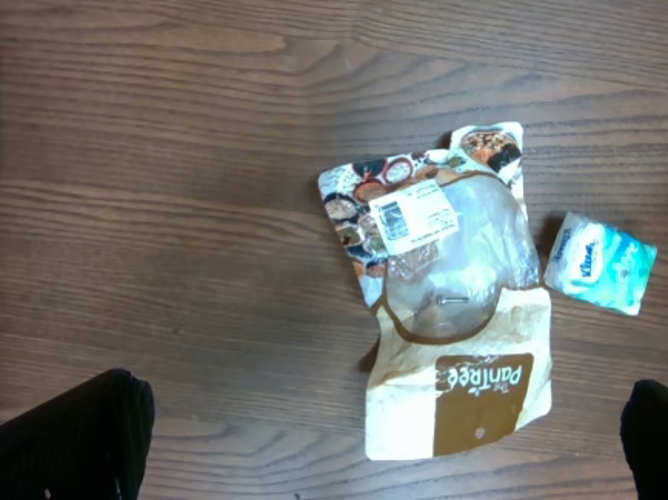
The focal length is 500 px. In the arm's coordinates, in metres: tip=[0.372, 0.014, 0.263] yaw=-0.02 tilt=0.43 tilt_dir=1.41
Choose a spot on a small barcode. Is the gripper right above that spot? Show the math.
Small barcode: at (397, 231)
Spot straight below the gripper: (358, 263)
Gap right in the picture: about 0.025 m
Gap up in the picture: about 0.021 m
Picture right, in the arm's axes = (cos(yaw), sin(yaw)) = (cos(-0.02), sin(-0.02)) = (1.000, -0.020)
Picture up, in the arm's axes = (-sin(yaw), cos(yaw)) = (0.020, 1.000)
Move = gap right * picture right + gap up * picture up = 0.025 * (1.000, -0.020) + 0.021 * (0.020, 1.000) = (0.025, 0.021) m
Goal = tip + move = (0.372, 0.014) + (0.025, 0.021) = (0.397, 0.035) m
Distance to move = sqrt(0.025^2 + 0.021^2) = 0.033 m
Lined up (within 0.02 m)? 0.033 >= 0.02, so no
